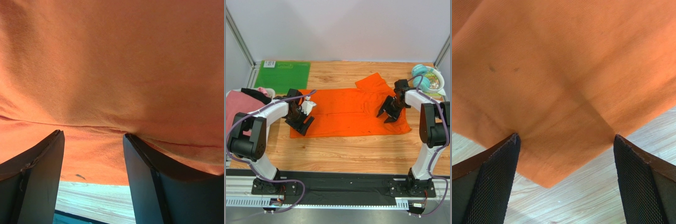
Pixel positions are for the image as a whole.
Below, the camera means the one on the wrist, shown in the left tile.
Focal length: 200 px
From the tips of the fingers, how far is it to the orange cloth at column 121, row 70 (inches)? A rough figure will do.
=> Distance is 2 in.
